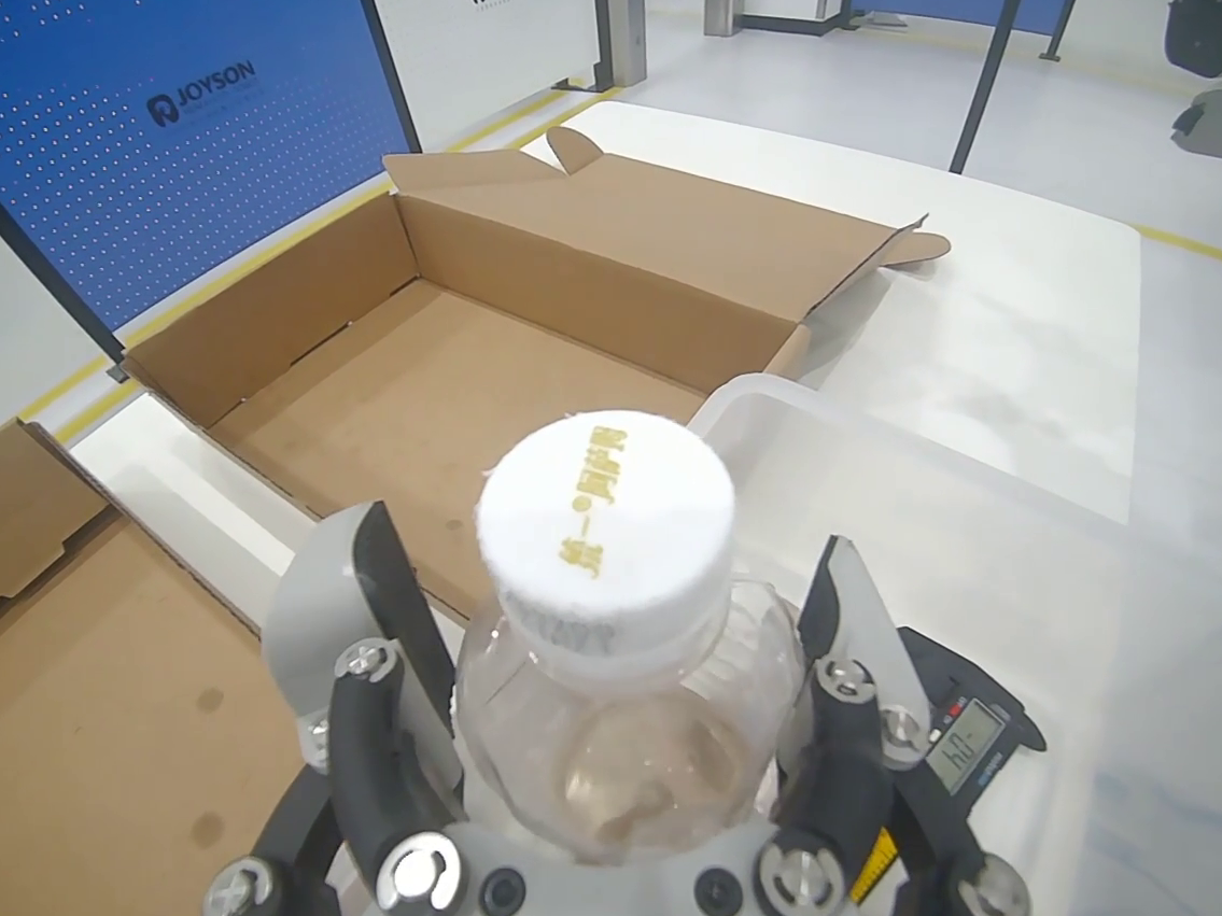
Nearer to camera: the brown cardboard sheet located at (x=115, y=745), or the white cap located at (x=607, y=517)? Tell me briefly.
Pretty sure it's the white cap.

For a two-finger grasp, how wide is the white cap located at (x=607, y=517)? Tell me briefly.
Somewhere near 3.6 centimeters.

Straight-line distance, the brown cardboard sheet located at (x=115, y=745) to the white cap located at (x=607, y=517)? Tell me briefly.
Close to 29.1 centimeters.

Estimate the distance between the camera and the bottle located at (x=627, y=682). Tell me briefly.
The bottle located at (x=627, y=682) sits about 8.2 centimeters away.

